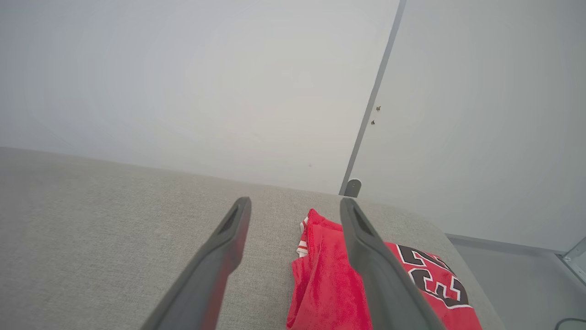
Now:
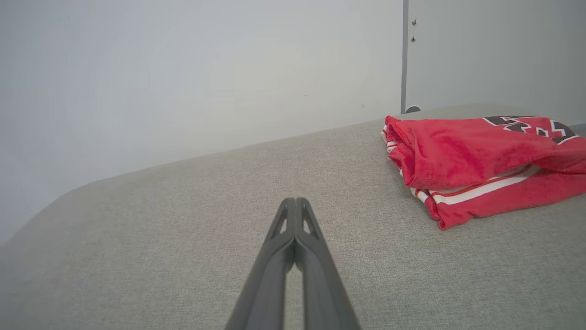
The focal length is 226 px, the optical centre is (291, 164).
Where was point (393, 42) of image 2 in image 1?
[354, 118]
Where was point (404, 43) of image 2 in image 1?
[364, 121]
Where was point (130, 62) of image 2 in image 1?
[67, 25]
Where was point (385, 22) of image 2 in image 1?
[352, 98]
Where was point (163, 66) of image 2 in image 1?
[104, 45]
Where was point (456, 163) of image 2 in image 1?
[346, 310]
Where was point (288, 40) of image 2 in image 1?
[255, 75]
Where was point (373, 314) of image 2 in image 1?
out of view
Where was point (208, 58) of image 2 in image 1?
[161, 58]
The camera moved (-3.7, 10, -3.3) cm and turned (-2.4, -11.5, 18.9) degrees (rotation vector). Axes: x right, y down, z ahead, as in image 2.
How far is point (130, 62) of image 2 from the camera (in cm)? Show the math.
Same point in image 1: (67, 25)
Lens distortion: too large to triangulate
Depth ≈ 55.4 cm
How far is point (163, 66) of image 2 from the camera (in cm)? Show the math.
Same point in image 1: (104, 45)
Lens distortion: too large to triangulate
Depth ≈ 56.1 cm
